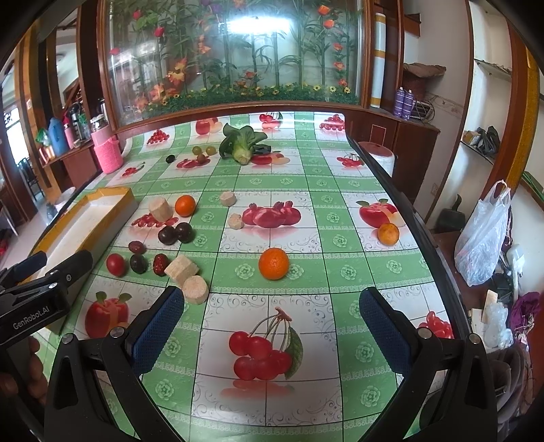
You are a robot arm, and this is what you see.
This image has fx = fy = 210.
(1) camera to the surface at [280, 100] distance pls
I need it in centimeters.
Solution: 115.6
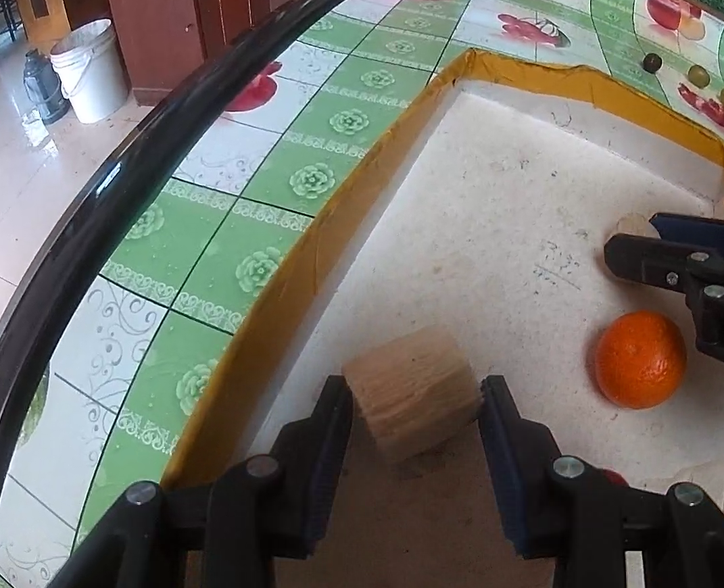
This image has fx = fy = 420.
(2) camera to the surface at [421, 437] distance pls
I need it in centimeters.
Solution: 10.8
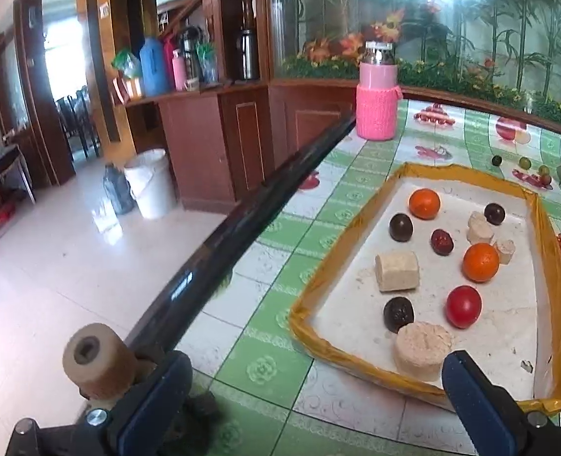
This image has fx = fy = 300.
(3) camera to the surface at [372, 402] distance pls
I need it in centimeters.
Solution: 16.0
